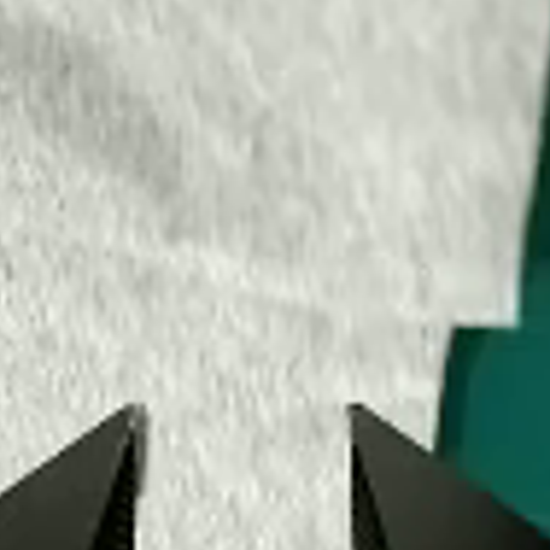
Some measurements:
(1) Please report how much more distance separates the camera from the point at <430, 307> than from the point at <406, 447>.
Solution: 3.3 inches
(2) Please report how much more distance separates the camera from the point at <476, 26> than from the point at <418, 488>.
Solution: 2.8 inches
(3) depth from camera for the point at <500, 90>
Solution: 8.5 inches
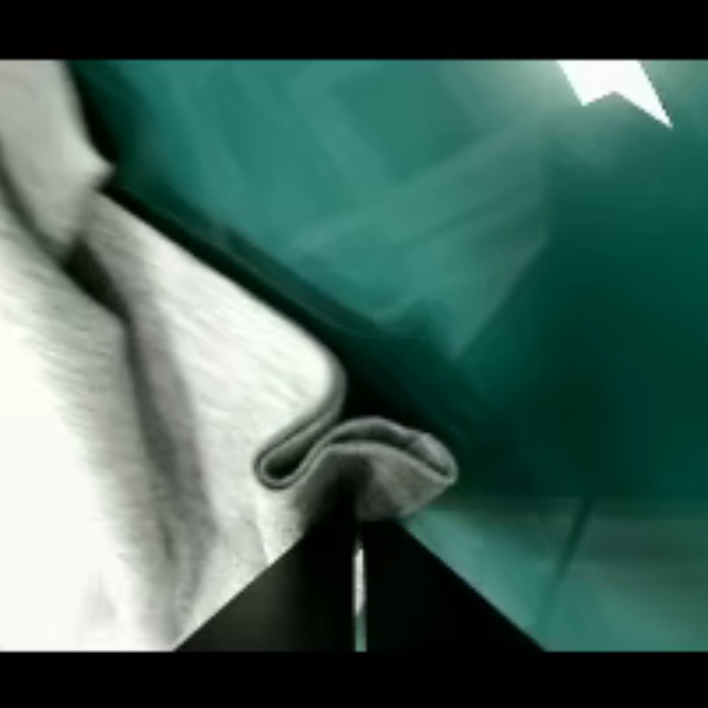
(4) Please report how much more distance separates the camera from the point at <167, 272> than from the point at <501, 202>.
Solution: 1.2 inches
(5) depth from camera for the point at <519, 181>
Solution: 4.2 inches
